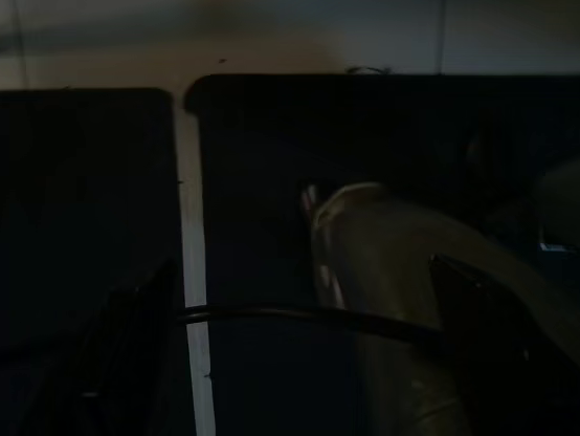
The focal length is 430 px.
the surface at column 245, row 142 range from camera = 60cm
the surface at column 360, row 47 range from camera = 60cm
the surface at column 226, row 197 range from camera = 61cm
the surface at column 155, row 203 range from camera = 61cm
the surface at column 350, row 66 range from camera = 59cm
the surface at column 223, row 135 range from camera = 60cm
